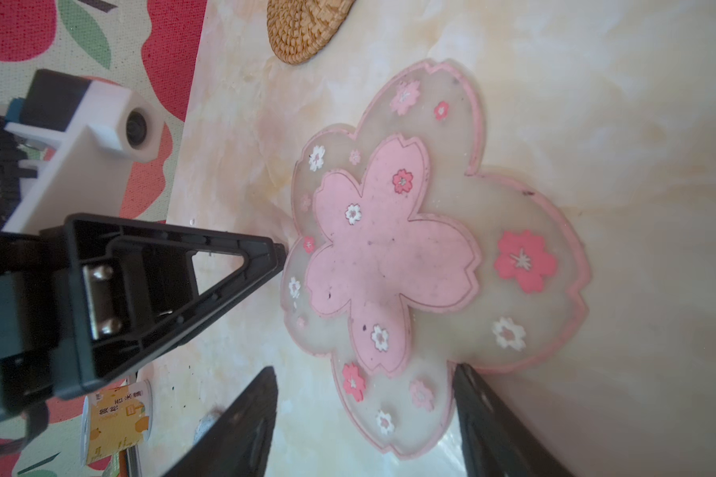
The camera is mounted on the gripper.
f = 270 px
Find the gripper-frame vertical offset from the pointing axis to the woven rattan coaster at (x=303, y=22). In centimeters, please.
Move 12.5 cm up.
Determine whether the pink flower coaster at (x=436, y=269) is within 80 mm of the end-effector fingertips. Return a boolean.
True
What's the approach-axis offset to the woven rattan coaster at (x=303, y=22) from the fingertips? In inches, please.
It's 6.0 in.
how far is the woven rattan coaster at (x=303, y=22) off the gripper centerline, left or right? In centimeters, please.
4.0 cm to the left.
